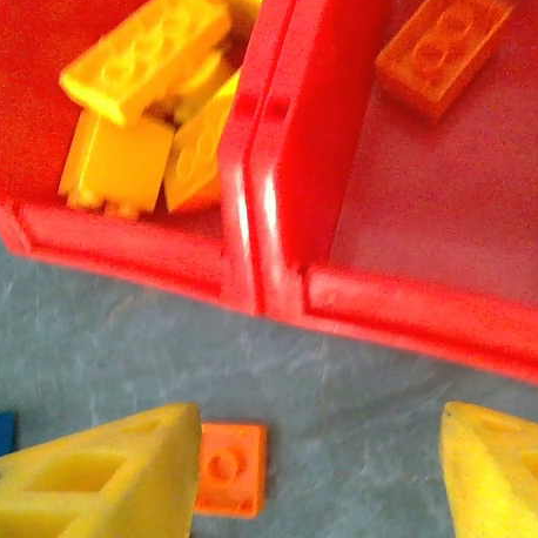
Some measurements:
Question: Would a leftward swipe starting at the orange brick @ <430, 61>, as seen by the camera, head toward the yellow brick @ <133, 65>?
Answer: yes

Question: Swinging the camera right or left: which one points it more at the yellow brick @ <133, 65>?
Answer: left

